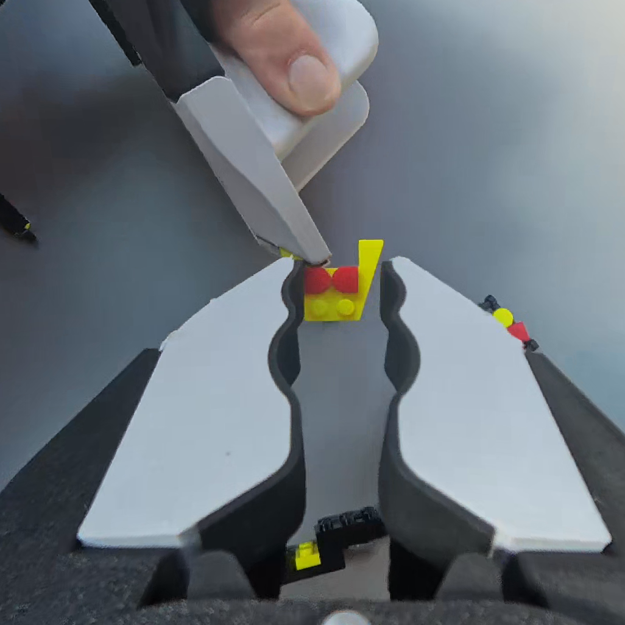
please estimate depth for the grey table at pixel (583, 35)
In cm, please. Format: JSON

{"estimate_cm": 23.6}

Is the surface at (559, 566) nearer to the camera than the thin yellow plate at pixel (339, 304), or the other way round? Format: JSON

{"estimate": "surface at (559, 566)"}

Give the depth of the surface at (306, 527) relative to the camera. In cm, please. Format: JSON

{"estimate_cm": 18.1}

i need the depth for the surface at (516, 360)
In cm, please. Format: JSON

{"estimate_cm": 9.0}

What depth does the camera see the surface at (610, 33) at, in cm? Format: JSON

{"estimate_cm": 23.7}

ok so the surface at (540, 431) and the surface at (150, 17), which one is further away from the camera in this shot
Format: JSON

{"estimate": "surface at (150, 17)"}

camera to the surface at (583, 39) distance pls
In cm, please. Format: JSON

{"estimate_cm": 23.6}

